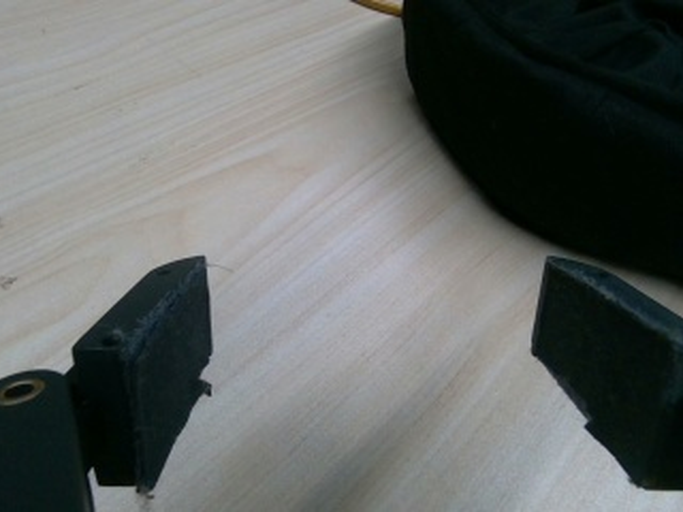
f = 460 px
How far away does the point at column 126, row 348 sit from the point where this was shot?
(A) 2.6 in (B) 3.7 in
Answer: (A) 2.6 in
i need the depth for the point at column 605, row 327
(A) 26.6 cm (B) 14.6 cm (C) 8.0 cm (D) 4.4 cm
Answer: (C) 8.0 cm
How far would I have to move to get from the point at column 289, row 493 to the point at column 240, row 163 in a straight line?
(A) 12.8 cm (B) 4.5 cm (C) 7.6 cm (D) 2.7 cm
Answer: (A) 12.8 cm
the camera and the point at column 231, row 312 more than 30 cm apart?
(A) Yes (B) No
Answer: (B) No
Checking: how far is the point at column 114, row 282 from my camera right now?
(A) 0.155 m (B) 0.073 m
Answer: (A) 0.155 m
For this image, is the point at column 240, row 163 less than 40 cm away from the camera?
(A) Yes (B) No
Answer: (A) Yes
